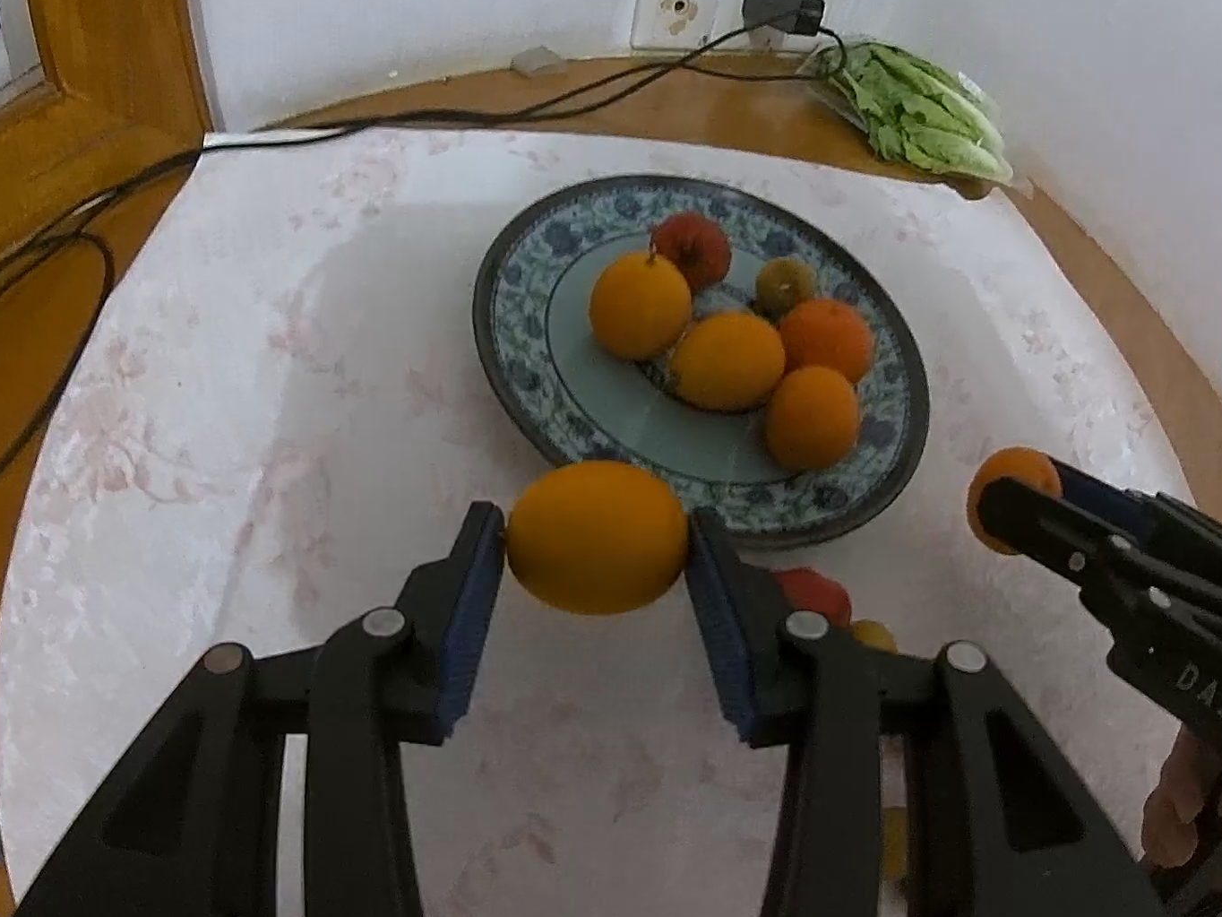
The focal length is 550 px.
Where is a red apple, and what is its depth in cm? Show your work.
Location: (689, 236)
Opposite edges: (669, 217), (723, 278)
Apparent size = sqrt((723 - 669)**2 + (278 - 217)**2) = 81 px
Physical size ~ 3.0 cm
Distance from the camera = focal length * physical size / apparent size = 550 * 3.0 / 81 = 20.4 cm
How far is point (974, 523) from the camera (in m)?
0.135
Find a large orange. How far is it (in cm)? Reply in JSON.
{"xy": [828, 333], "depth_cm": 17.7}
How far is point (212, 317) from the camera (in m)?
0.179
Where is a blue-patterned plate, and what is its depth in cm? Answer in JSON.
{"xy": [579, 402], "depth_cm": 17.5}
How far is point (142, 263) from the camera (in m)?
0.193
